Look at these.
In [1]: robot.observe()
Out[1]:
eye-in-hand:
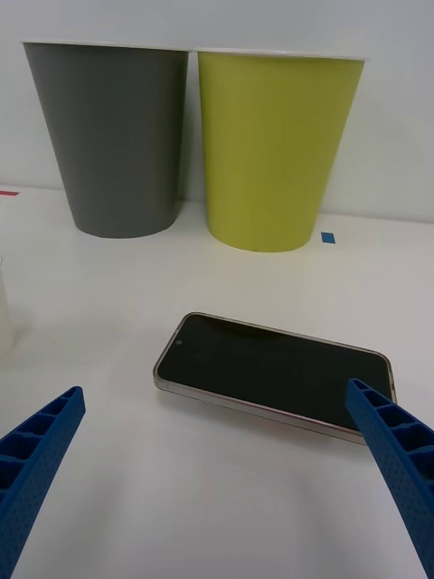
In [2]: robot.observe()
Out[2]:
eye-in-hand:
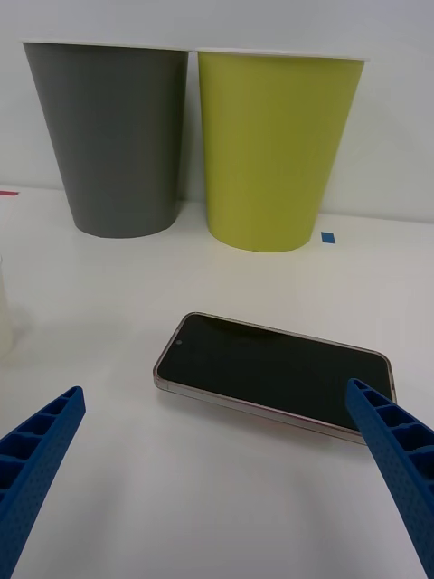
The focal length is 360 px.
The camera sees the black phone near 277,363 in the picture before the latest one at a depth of 25.7 cm.
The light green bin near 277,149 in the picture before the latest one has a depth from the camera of 40.2 cm.
